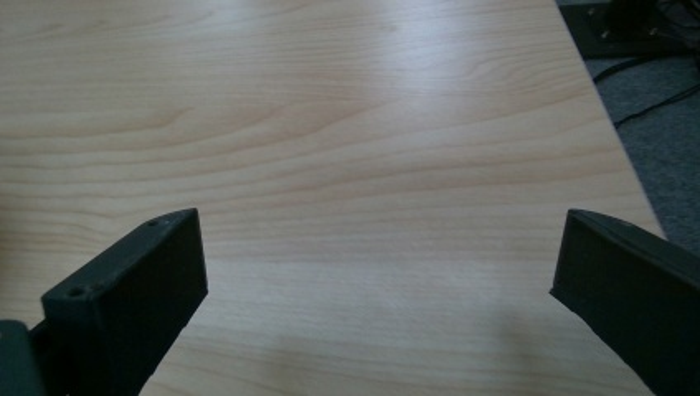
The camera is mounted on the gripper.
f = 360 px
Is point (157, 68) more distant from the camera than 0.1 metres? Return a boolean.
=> True
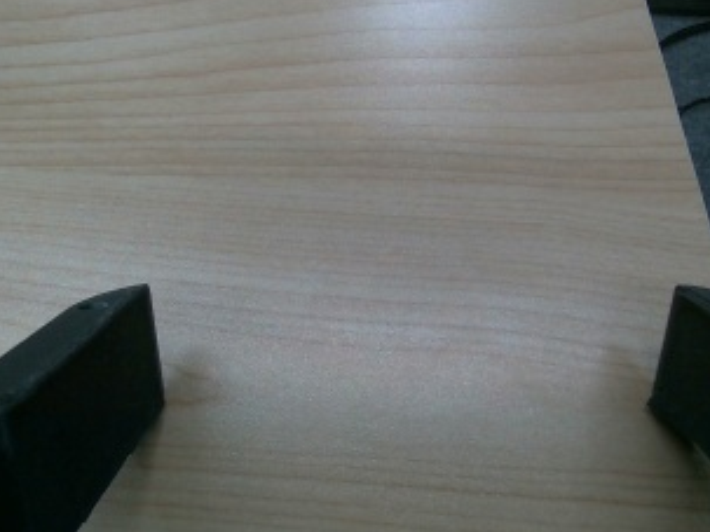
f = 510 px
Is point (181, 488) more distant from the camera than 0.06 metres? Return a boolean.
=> True
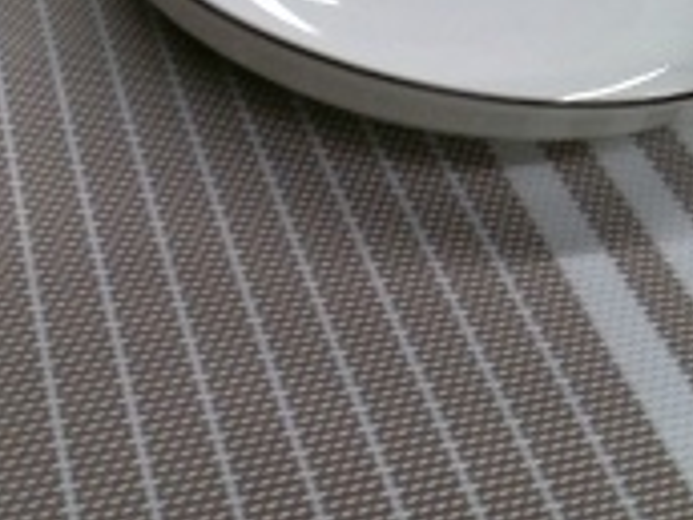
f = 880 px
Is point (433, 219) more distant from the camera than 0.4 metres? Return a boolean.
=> False
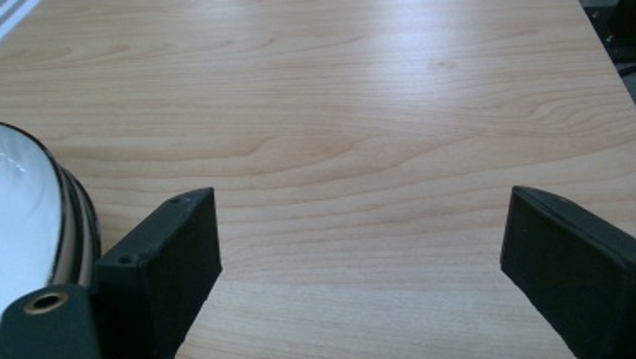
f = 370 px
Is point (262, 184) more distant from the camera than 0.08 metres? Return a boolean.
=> True
